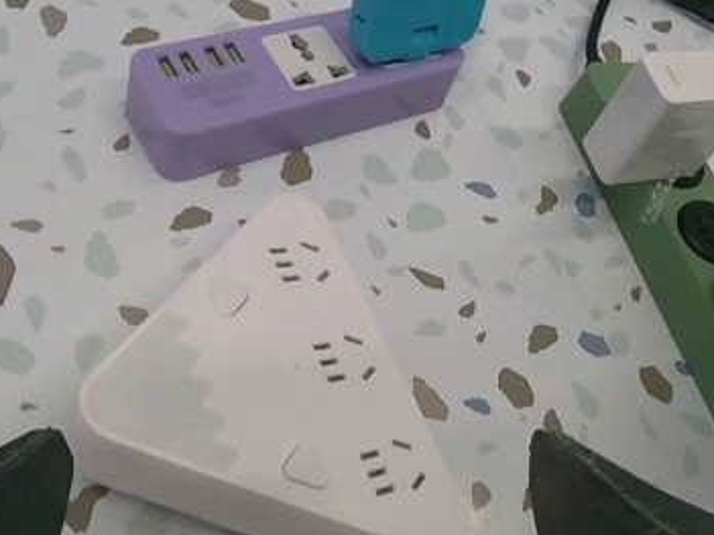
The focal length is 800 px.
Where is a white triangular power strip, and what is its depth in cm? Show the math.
Location: (257, 411)
Edges: (135, 495), (395, 365)
Size in pixels = √((395 - 135)² + (495 - 365)²) = 291 px
Real size ≈ 10.0 cm
Depth = focal length · real size / size in pixels = 800 · 10.0 / 291 = 27.5 cm
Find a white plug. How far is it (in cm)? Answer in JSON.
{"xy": [682, 100], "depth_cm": 32.5}
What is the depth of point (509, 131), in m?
0.410
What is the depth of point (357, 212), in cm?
35.6
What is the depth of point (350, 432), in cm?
26.3
